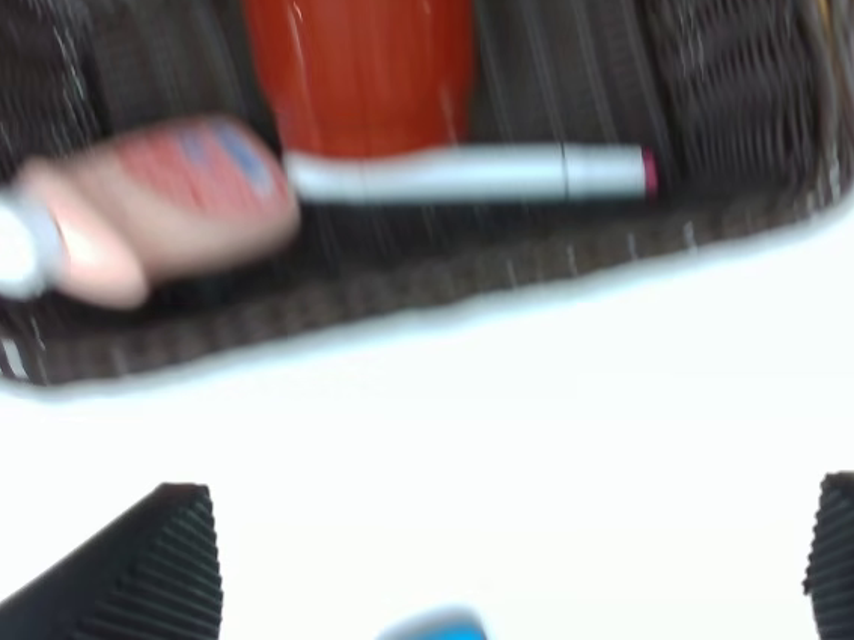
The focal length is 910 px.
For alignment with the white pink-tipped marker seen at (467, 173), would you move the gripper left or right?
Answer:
left
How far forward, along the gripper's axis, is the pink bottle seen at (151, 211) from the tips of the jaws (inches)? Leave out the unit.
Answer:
7.1
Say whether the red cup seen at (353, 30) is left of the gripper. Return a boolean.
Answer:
True
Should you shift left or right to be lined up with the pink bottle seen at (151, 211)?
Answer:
left
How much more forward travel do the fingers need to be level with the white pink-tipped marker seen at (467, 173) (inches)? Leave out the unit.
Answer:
9.6
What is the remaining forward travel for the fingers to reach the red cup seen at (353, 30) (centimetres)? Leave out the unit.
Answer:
20.4
